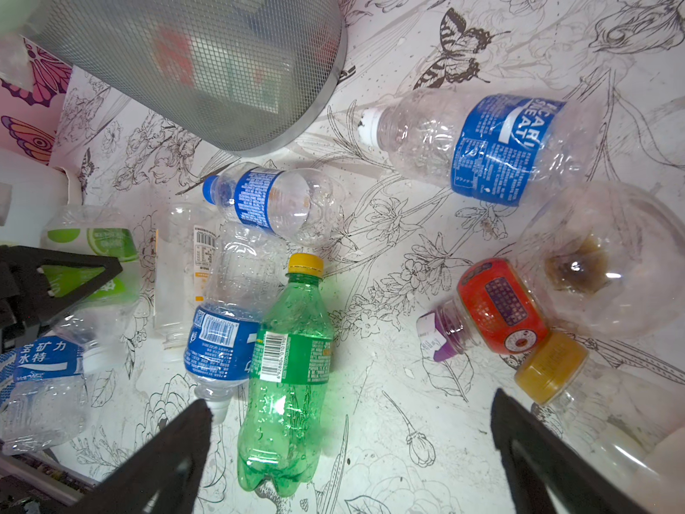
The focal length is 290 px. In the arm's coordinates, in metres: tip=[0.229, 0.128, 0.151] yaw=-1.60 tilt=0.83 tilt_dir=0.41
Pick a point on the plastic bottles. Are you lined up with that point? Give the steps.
Plastic bottles: pixel (288, 356)
Spot straight below the gripper: (432, 372)
Error right in the image ≈ -0.090 m
Error up in the image ≈ 0.011 m
Image right, in the arm's axes = (cos(yaw), sin(yaw)) = (cos(-1.60), sin(-1.60)) = (-0.029, -1.000)
Image up, in the arm's axes = (-sin(yaw), cos(yaw)) = (1.000, -0.029)
Move = error right × image right + error up × image up = -0.090 × (-0.029, -1.000) + 0.011 × (1.000, -0.029) = (0.014, 0.090) m
New position = tip + move = (0.229, 0.128) + (0.014, 0.090) = (0.243, 0.218) m
Length of the move = √(0.014² + 0.090²) = 0.091 m
Lined up (within 0.02 m)? 0.091 ≥ 0.02, so no
